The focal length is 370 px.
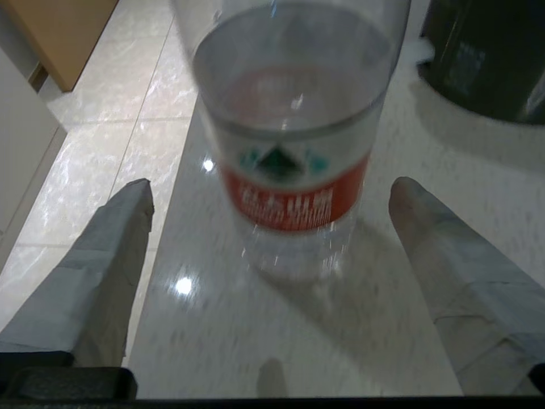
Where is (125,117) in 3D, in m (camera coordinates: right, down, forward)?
(-0.625, -0.370, 1.523)

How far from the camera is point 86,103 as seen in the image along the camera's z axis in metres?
1.606

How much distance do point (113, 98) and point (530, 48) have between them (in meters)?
1.673

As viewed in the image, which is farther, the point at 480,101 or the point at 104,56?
the point at 104,56

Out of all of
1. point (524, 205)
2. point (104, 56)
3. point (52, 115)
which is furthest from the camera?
point (104, 56)

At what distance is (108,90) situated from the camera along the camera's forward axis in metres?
1.636

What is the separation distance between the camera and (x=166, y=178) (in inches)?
51.77

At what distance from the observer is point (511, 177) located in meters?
0.241

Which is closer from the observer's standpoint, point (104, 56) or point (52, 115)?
point (52, 115)

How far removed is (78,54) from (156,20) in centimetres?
44.8

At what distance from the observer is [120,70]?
171.0 centimetres

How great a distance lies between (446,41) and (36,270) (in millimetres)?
1338

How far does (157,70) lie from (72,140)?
49.8cm

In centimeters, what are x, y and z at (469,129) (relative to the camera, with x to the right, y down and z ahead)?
(13.2, -5.0, 26.0)

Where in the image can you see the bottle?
[291, 141]

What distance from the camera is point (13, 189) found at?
1.230 m

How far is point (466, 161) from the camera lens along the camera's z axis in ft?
0.818

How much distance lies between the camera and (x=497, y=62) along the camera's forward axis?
0.227 meters
